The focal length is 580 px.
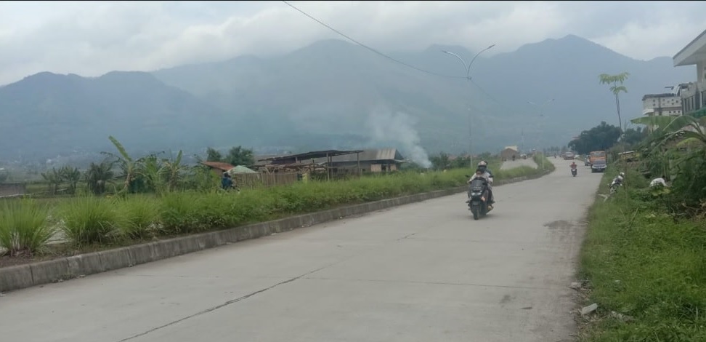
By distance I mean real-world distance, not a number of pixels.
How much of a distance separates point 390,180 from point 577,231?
11.9 m

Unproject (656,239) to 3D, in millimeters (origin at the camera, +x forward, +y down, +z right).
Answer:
(8172, 966, 4278)

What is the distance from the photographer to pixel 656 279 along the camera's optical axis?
223 inches

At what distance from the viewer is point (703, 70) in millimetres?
31859

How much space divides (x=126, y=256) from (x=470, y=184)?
935 cm

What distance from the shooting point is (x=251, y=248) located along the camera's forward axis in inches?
432

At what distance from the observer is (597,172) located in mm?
57875

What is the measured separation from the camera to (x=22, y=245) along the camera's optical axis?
27.4 ft

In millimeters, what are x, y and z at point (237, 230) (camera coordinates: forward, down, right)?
(12227, 1247, -2440)

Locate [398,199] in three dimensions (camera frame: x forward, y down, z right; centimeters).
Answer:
(2245, 108, 176)

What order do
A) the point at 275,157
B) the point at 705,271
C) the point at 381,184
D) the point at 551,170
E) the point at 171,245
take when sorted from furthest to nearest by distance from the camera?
the point at 551,170
the point at 275,157
the point at 381,184
the point at 171,245
the point at 705,271

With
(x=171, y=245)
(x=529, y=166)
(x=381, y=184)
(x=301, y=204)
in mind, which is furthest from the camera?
(x=529, y=166)

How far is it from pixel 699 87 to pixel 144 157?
2913cm

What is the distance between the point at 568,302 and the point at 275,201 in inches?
382

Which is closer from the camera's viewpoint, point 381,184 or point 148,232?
point 148,232

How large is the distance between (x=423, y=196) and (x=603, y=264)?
18.1 meters

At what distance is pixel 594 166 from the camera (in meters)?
58.7

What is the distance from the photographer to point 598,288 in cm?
623

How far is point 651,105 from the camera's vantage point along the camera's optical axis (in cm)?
6272

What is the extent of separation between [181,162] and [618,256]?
40.2 ft

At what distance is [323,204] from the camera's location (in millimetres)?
17312

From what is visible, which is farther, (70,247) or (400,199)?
(400,199)

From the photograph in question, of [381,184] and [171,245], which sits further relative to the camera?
[381,184]
